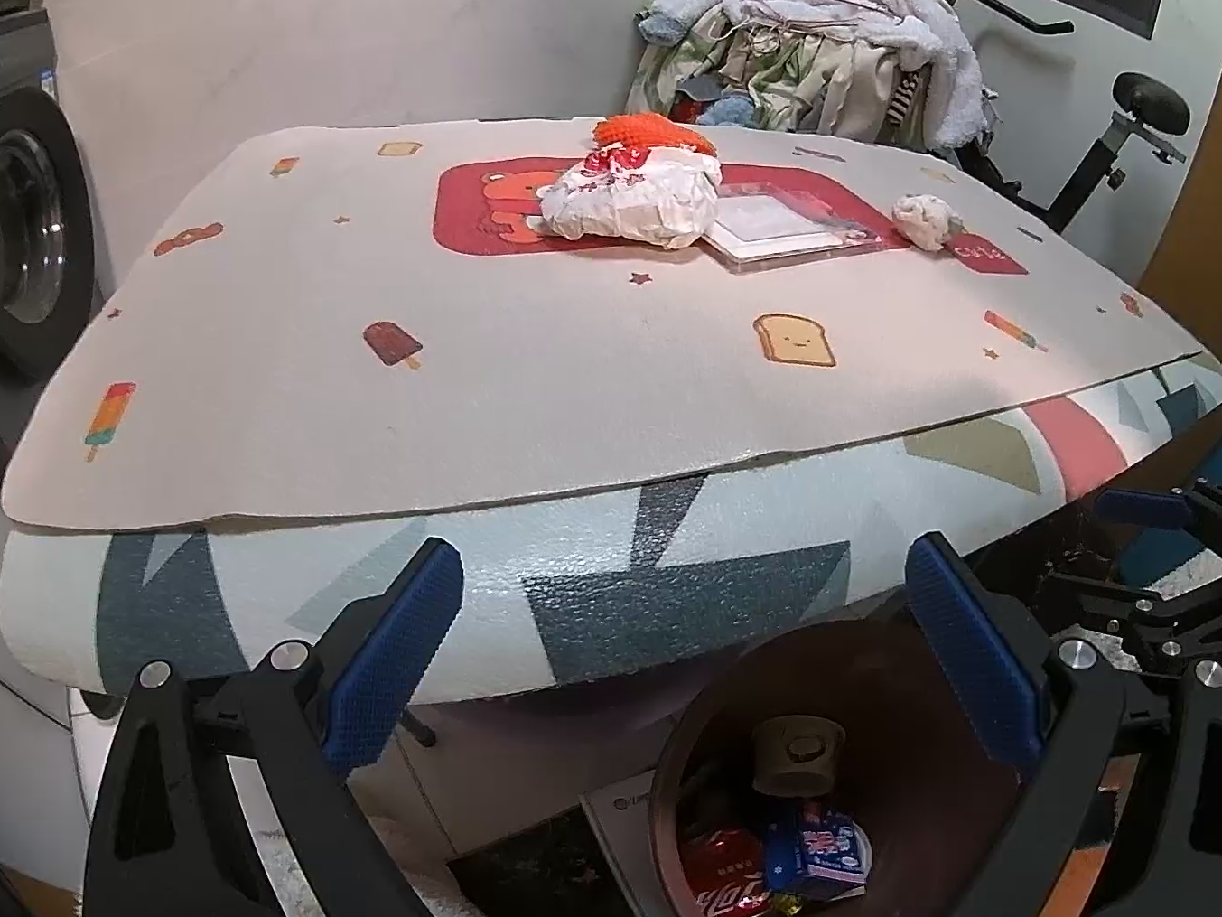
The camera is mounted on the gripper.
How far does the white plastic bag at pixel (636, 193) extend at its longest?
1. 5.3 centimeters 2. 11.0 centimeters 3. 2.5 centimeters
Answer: 2. 11.0 centimeters
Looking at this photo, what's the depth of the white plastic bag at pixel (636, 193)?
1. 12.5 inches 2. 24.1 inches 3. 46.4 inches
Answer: 1. 12.5 inches
